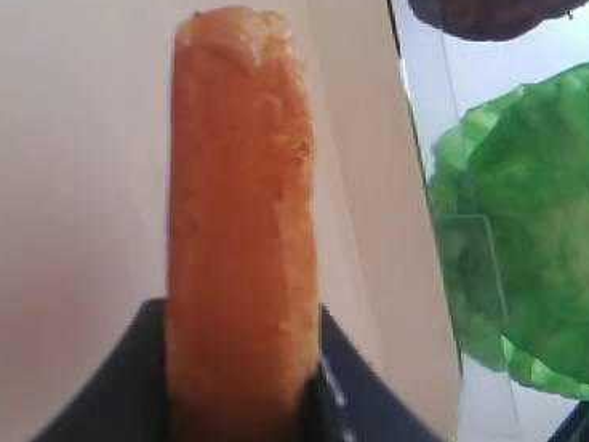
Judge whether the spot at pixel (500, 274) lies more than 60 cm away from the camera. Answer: no
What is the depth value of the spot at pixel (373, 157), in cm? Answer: 24 cm
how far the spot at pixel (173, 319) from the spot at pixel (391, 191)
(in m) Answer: 0.16 m
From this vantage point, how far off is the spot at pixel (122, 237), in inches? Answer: 7 in
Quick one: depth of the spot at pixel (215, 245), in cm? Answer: 8 cm
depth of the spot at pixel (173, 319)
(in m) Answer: 0.09 m
